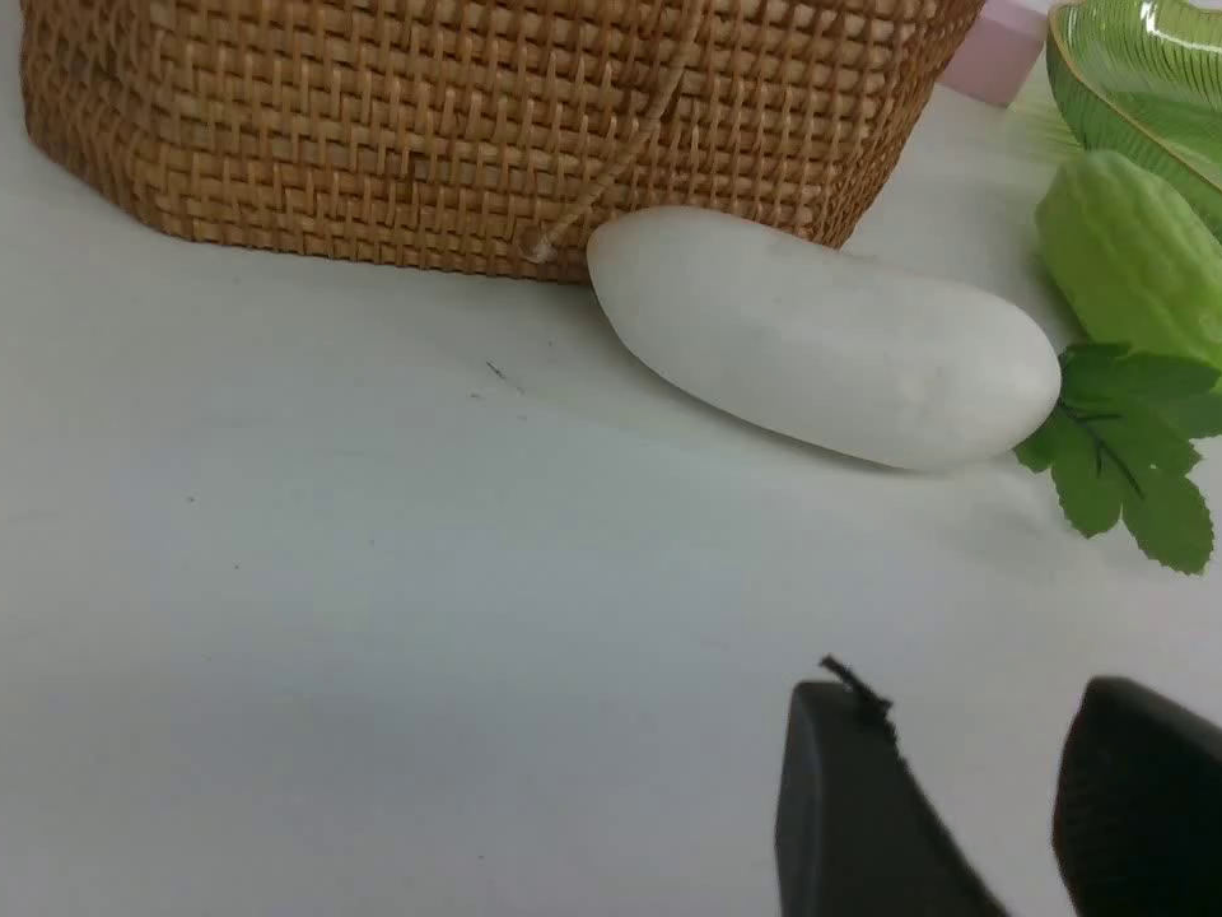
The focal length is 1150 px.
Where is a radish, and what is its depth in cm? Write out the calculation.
Pixel: (822, 336)
Endpoints: (590, 277), (1049, 411)
Size in pixels = √((1049 − 590)² + (411 − 277)²) = 478 px
True size ≈ 12.6 cm
Depth = focal length × true size / size in pixels = 1150 × 12.6 / 478 = 30.3 cm
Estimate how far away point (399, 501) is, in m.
0.27
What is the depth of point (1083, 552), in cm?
33.4
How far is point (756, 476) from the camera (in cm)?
31.3
